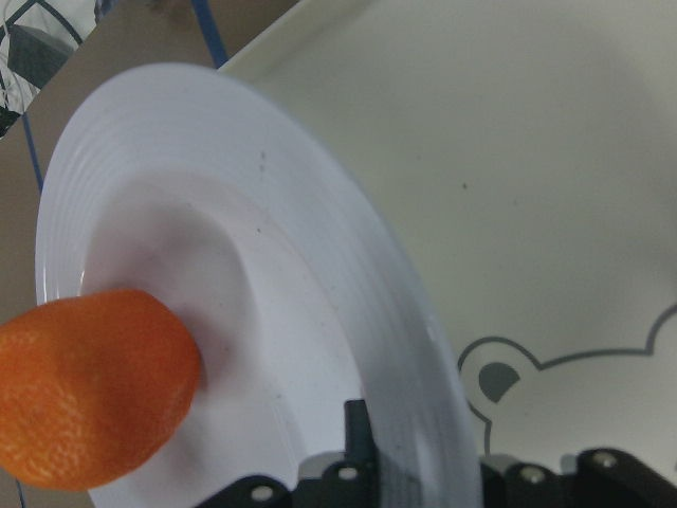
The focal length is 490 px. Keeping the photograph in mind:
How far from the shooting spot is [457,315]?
19.4cm

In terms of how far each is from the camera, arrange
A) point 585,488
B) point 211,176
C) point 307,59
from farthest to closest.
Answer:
1. point 307,59
2. point 211,176
3. point 585,488

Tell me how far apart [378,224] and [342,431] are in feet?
0.275

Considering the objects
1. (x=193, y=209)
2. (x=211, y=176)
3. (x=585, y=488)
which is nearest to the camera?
(x=585, y=488)

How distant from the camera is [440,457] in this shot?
0.112 m

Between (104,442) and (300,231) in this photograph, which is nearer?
(300,231)

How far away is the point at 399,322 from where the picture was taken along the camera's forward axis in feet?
0.378

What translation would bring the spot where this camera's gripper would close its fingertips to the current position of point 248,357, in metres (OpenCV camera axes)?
(-0.047, -0.019, 0.026)

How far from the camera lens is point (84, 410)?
0.153 m

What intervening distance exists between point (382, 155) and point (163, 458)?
159 mm

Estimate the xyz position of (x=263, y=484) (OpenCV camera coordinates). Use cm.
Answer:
(-1.7, 5.0, 10.6)

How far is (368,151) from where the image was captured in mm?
208

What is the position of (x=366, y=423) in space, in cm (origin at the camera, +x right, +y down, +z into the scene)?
(0.7, 4.8, 13.9)

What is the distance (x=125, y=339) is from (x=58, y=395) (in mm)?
28

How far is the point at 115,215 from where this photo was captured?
0.186 metres

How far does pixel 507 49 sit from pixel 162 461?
21.3 centimetres

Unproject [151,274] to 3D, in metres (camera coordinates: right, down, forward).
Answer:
(-0.076, 0.008, 0.197)

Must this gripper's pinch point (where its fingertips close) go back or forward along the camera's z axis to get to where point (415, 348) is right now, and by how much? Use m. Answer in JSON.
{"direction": "back", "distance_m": 0.046}

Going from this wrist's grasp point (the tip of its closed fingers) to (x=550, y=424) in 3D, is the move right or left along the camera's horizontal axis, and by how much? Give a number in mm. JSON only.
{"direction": "right", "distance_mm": 64}

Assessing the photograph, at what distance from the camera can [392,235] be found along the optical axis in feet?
0.368

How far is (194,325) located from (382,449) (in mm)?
105

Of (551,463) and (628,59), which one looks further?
(551,463)

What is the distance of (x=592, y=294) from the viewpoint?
6.45 inches

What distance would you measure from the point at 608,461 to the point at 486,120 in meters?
0.118

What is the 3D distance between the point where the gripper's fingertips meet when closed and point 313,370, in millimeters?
28

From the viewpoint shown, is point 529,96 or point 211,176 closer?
point 211,176

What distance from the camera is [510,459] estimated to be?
0.117m
